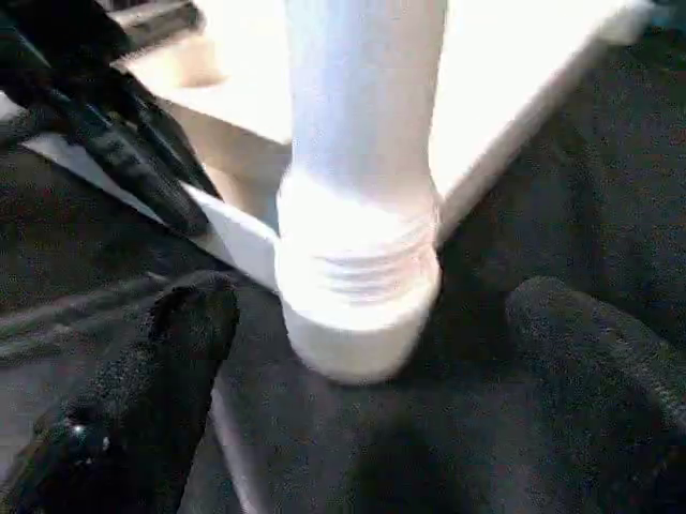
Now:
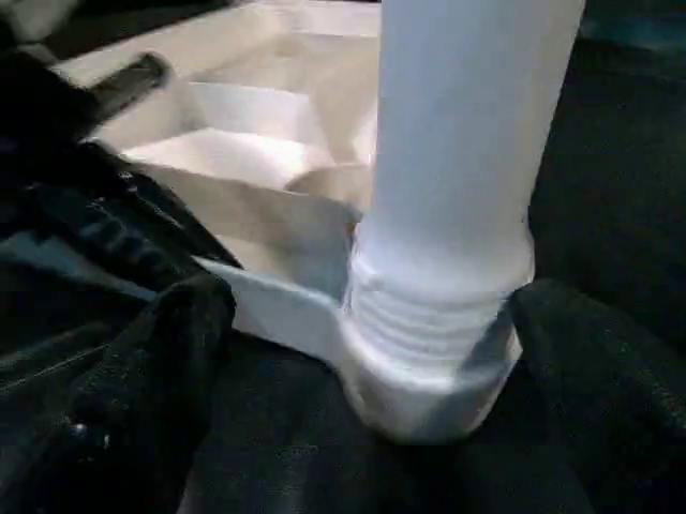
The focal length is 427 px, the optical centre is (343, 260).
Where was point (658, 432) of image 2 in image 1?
on the gripper
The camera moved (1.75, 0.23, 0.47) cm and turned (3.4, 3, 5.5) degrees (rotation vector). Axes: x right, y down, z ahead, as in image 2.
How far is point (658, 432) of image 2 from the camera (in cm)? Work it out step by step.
Match in image 1: it moves with the camera, so can't triangulate
Depth by eye ≈ 5.7 cm
